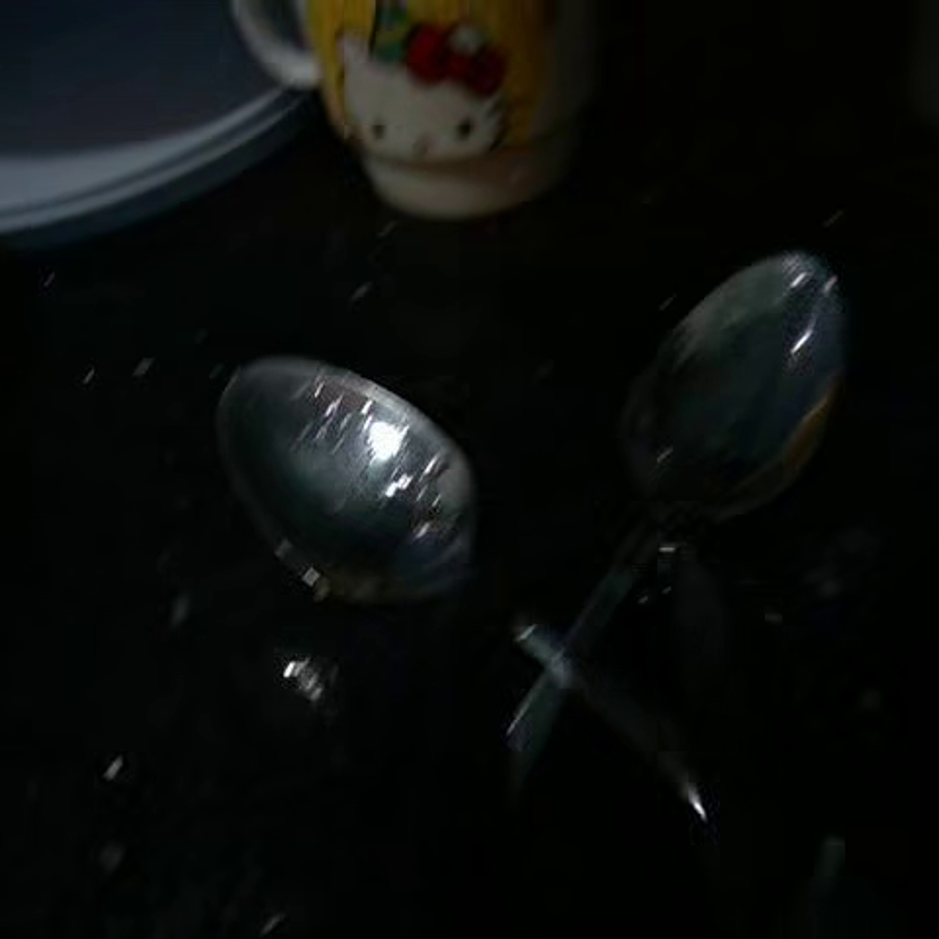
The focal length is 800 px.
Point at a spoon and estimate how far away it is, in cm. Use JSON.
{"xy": [685, 421], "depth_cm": 17.8}
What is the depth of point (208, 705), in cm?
15.6
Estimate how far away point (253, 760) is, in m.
0.148
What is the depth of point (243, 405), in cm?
17.6
